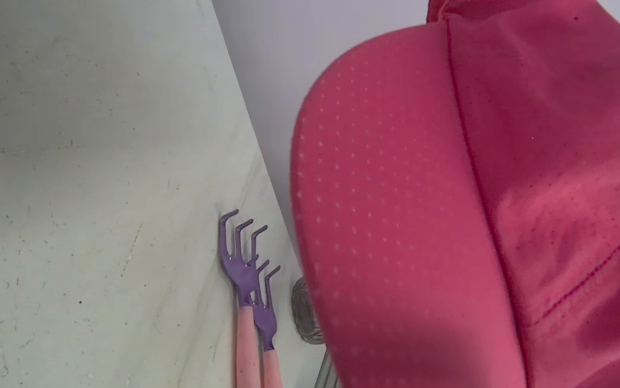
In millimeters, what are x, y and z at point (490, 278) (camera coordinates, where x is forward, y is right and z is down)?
(122, 58, 26)

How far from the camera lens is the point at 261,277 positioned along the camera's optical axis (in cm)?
55.1

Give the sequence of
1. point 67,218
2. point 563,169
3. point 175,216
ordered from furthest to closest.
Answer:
point 175,216 → point 67,218 → point 563,169

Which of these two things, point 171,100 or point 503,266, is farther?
point 171,100

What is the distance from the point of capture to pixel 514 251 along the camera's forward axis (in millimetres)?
124

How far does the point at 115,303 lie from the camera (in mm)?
320

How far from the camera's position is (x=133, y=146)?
38.6 centimetres

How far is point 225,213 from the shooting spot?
1.683 ft

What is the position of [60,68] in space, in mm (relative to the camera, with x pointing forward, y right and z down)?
(333, -194, -93)

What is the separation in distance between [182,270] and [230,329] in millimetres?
93

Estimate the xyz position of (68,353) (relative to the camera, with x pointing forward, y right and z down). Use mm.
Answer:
(274, -154, 96)

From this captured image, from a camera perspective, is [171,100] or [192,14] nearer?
[171,100]

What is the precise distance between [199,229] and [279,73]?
0.366 meters

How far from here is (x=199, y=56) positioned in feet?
1.835

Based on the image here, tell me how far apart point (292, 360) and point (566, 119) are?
1.705 ft

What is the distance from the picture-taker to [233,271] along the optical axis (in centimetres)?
47.7

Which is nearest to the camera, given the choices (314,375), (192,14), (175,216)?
(175,216)

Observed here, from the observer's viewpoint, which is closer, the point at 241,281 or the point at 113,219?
the point at 113,219

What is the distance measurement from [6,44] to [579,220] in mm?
360

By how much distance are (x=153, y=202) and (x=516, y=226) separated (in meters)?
0.342

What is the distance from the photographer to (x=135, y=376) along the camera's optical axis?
31.7 centimetres

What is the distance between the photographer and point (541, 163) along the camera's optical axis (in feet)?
0.407

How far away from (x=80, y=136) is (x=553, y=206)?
0.338 metres
